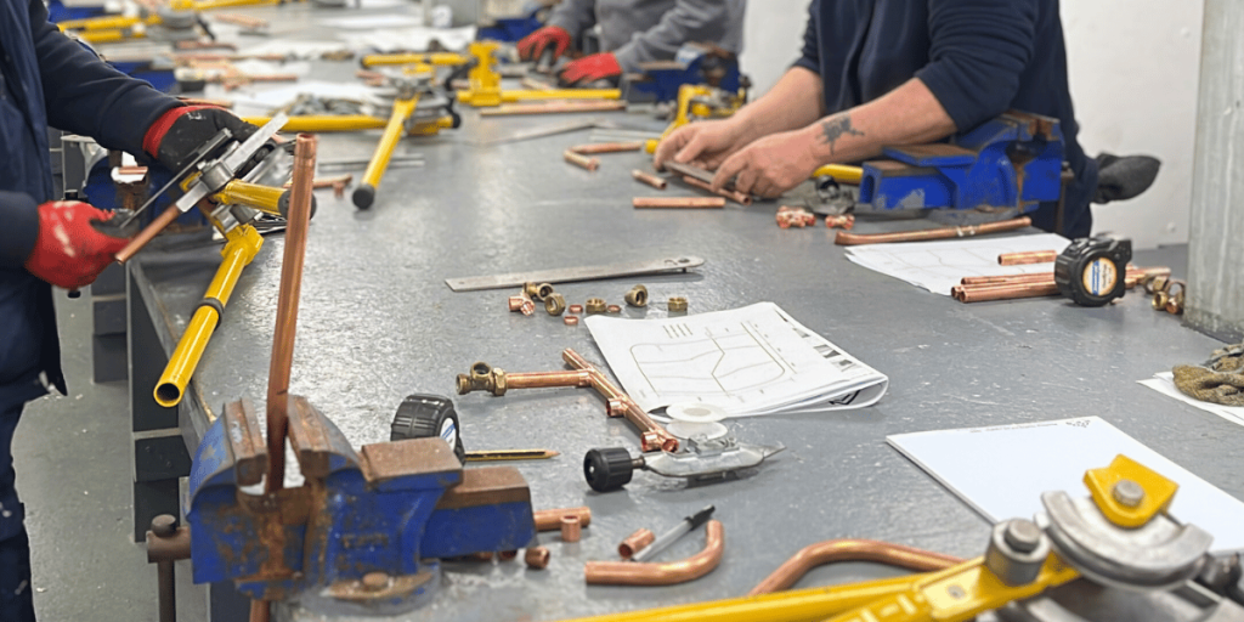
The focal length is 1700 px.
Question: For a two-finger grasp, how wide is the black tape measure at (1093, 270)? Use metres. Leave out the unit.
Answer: 0.07

